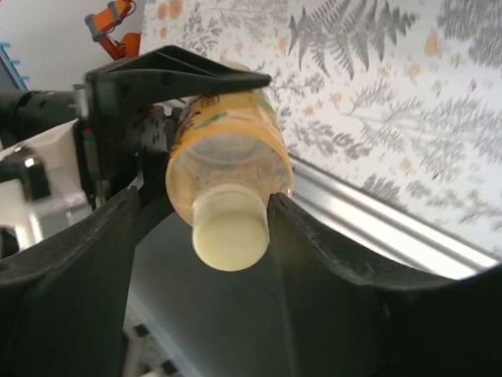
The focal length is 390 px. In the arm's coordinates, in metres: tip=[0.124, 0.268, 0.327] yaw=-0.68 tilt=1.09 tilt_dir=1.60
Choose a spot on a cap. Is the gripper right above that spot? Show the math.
Cap: at (230, 230)
Spot straight below the gripper: (214, 195)
Gap right in the picture ≈ 0.011 m
Gap up in the picture ≈ -0.012 m
Picture right, in the arm's axes = (cos(yaw), sin(yaw)) = (cos(-0.68), sin(-0.68)) = (0.778, -0.629)
Picture up, in the arm's axes = (-sin(yaw), cos(yaw)) = (0.629, 0.778)
Move = gap right × picture right + gap up × picture up = 0.011 × (0.778, -0.629) + (-0.012) × (0.629, 0.778) = (0.001, -0.016) m
New position = tip + move = (0.124, 0.268) + (0.001, -0.016) = (0.125, 0.252) m
Distance to move = √(0.001² + (-0.016)²) = 0.016 m
Lined up (within 0.02 m)? 0.016 < 0.02, so yes
